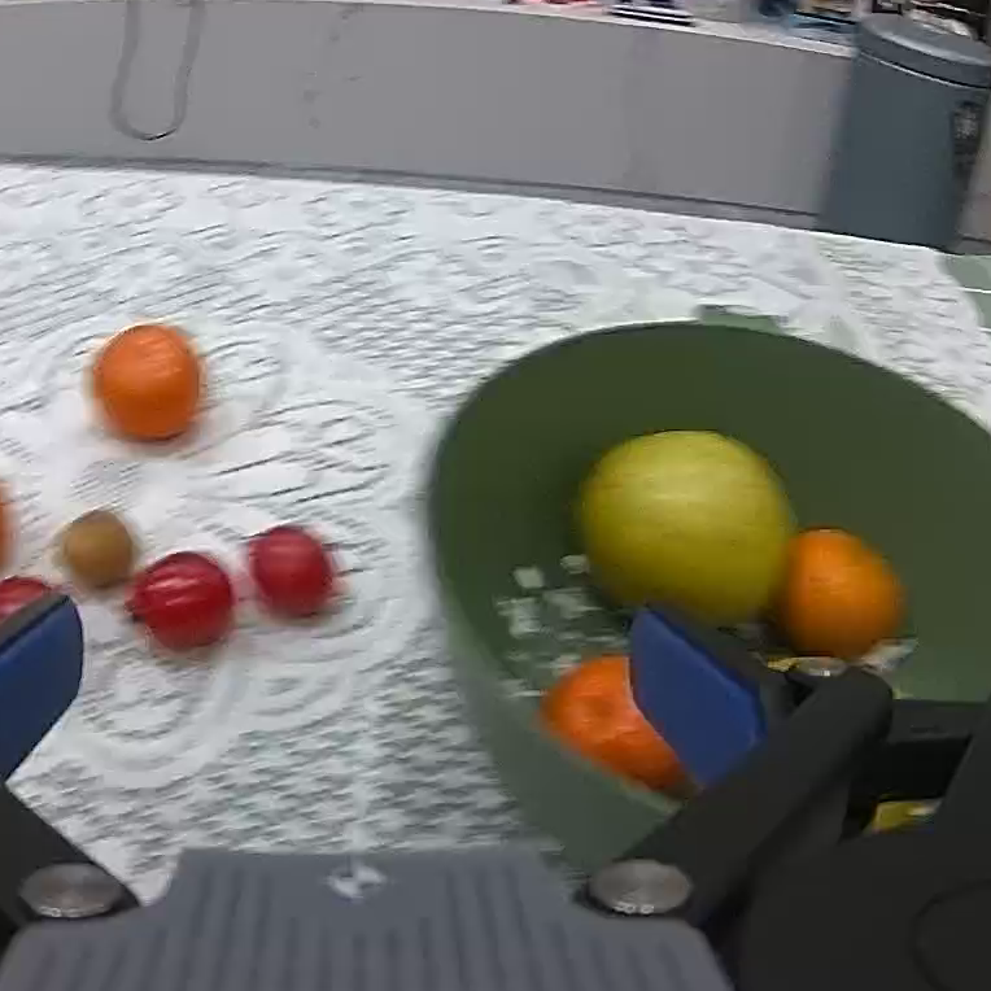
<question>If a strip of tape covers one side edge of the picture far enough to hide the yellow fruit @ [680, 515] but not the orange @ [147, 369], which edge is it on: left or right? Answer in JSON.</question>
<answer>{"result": "right"}</answer>
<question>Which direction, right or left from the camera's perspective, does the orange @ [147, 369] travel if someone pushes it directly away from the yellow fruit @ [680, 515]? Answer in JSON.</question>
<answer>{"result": "left"}</answer>
